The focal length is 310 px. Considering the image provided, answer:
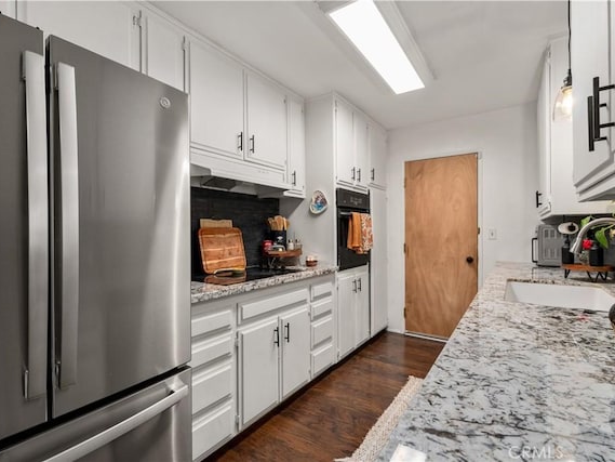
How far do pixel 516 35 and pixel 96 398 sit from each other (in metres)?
2.74

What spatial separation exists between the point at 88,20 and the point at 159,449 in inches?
69.7

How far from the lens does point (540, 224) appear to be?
280cm

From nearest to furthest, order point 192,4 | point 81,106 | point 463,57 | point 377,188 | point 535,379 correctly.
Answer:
1. point 535,379
2. point 81,106
3. point 192,4
4. point 463,57
5. point 377,188

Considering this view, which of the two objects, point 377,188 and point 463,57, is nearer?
point 463,57

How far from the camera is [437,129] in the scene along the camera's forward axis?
3410 mm

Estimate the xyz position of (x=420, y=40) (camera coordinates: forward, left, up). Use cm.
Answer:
(193, -72, 120)

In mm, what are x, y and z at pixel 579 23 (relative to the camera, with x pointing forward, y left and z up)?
(880, -791, 602)

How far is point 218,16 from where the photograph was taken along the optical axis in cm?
171

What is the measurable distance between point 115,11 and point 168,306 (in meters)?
1.40

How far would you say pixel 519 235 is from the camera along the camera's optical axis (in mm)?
2998

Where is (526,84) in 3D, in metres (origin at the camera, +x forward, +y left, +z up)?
(2.55, -1.84, 1.22)

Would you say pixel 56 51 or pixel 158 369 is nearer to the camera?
pixel 56 51

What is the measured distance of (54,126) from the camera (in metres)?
0.86

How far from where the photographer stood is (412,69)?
6.84 ft

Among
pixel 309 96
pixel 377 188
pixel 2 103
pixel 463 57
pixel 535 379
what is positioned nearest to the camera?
pixel 535 379

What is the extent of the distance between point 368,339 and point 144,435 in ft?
8.16

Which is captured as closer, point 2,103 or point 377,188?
point 2,103

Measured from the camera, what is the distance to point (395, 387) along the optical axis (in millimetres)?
2346

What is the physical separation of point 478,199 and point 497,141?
612mm

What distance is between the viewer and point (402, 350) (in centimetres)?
311

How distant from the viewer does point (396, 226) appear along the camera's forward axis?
3633 millimetres

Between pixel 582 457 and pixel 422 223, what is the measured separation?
10.5 feet
